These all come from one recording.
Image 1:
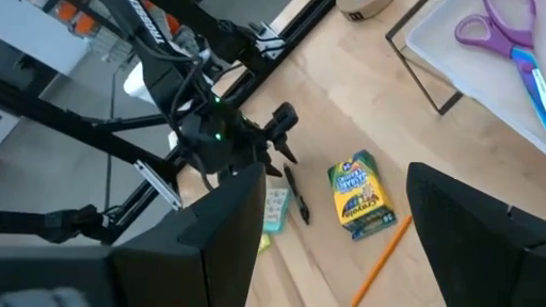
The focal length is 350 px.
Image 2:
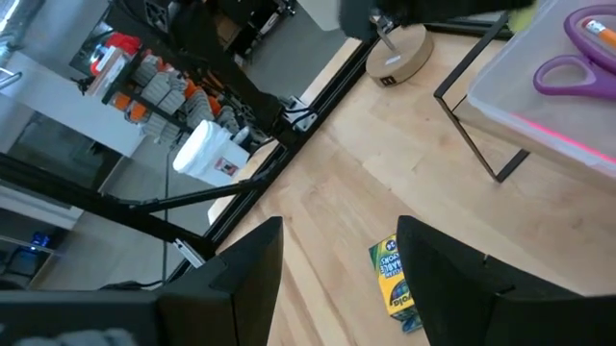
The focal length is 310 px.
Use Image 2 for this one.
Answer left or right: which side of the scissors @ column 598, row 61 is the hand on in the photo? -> left
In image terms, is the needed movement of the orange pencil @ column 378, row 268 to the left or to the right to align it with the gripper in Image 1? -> left
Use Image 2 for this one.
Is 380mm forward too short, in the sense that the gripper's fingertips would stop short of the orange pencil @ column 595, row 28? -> no
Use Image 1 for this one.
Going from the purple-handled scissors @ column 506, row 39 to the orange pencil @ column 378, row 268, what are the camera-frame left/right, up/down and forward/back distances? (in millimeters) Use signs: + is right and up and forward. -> -94, -272, 126
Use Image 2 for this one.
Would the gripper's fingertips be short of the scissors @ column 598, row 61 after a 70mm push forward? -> yes
